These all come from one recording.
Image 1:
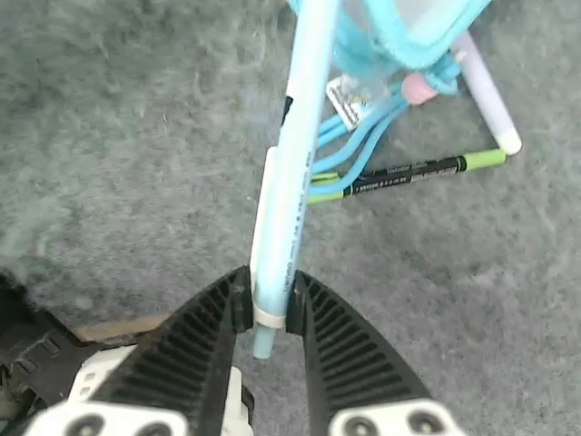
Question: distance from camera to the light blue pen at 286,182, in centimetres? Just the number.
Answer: 12.2

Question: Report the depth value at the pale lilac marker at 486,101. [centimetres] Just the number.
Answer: 23.7

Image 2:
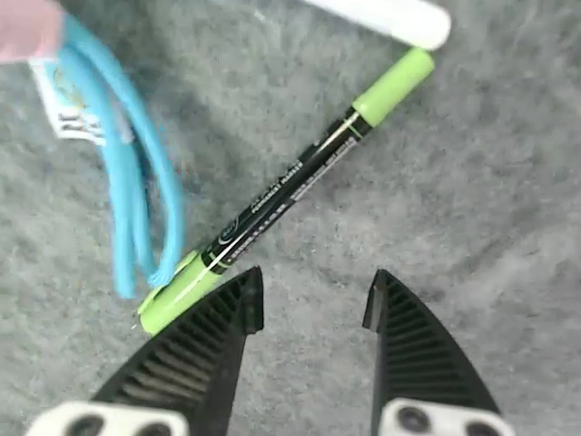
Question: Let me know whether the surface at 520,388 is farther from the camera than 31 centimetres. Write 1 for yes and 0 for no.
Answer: 0

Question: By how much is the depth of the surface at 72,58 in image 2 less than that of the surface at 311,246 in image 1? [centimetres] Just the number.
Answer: 12.7

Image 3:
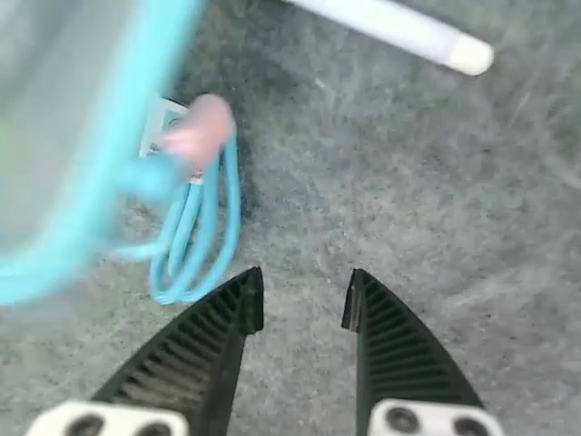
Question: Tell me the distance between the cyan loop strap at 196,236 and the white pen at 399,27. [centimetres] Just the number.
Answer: 11.7

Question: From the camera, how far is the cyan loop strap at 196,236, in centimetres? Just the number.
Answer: 18.0

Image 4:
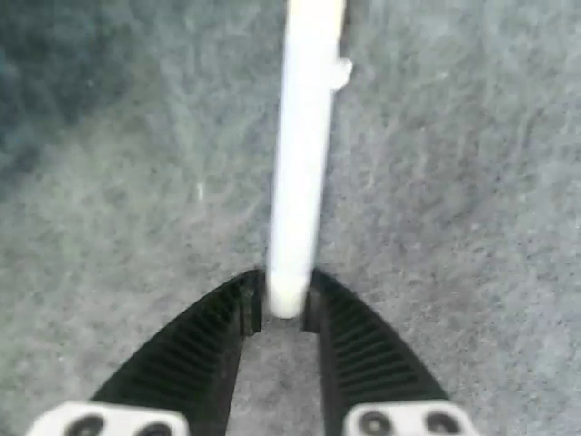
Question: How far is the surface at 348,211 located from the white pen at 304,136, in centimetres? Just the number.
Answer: 2.8

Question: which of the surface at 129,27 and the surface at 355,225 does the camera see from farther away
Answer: surface at 355,225

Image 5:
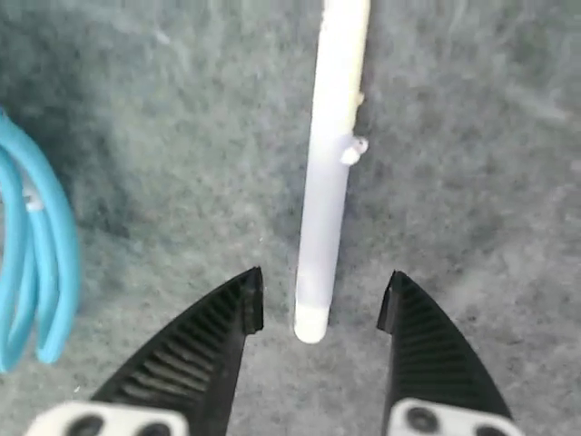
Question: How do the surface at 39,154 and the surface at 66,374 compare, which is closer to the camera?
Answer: surface at 39,154

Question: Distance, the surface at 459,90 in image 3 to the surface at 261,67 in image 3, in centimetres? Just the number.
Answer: 7.7

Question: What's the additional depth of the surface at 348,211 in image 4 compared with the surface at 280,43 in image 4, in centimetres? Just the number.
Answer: 2.0

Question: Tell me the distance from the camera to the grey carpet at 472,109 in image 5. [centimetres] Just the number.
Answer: 12.1

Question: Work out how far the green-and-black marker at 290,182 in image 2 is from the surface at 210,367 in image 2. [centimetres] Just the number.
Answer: 7.0

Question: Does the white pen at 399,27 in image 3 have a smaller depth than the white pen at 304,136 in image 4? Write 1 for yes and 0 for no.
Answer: 0

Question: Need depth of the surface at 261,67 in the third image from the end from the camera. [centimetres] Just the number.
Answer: 15.7

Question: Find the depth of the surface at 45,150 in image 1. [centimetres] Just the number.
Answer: 21.9

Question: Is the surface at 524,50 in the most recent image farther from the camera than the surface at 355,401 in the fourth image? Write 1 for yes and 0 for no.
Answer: 1

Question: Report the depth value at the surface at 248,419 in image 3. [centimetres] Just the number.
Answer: 21.8

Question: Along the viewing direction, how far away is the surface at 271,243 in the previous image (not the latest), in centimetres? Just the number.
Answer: 11.7

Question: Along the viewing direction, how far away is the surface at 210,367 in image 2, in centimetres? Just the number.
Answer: 9.1

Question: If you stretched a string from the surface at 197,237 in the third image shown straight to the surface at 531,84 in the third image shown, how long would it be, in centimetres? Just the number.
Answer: 14.7

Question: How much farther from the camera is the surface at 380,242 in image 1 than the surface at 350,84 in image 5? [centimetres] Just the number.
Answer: 13.2

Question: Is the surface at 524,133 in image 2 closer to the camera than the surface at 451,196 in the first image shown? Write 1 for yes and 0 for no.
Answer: 1

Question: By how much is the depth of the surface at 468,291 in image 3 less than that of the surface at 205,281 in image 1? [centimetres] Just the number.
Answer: 5.2

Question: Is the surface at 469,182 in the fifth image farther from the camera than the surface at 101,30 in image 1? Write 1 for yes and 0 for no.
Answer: 0

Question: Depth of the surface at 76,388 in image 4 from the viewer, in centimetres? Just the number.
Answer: 11.8

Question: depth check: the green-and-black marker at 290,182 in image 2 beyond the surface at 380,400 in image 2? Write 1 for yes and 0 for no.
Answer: 1

